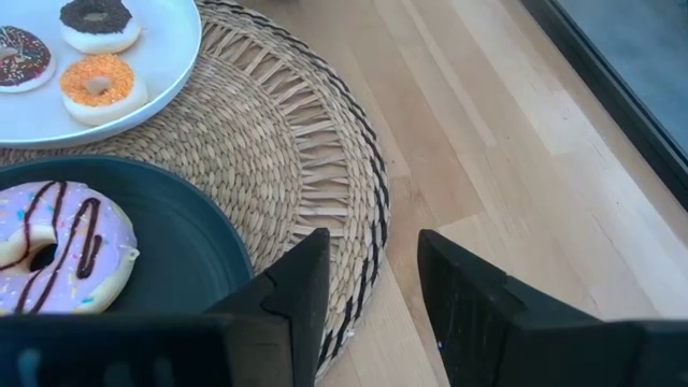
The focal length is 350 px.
> how far ahead along the gripper direction is the mini donut at [103, 89]
(Unit: cm) Digits only.
14.3
> how far is the black plate at [191, 268] in front of gripper along the direction its pointing
(Unit: cm) Digits only.
8.2
> Which way to the mini donut at [103, 89] from the tool tip, left or right?
left
> For alignment with the black plate at [191, 268], would you move the gripper left or right?
left
